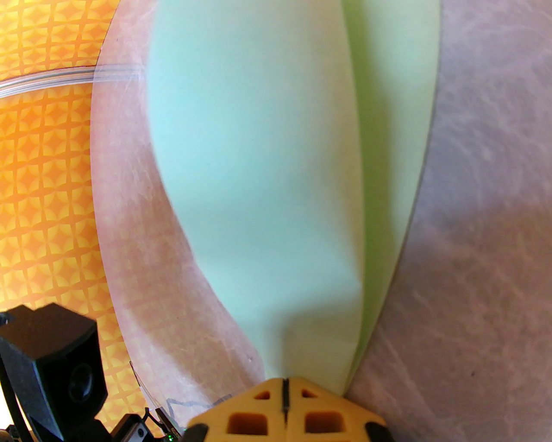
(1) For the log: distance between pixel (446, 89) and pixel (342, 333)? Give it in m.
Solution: 0.062 m
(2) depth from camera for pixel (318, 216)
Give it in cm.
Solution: 6.9 cm
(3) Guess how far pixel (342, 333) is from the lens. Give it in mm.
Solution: 70 mm
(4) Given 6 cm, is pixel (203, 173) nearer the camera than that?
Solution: no
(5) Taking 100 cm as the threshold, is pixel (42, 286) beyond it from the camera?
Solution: no
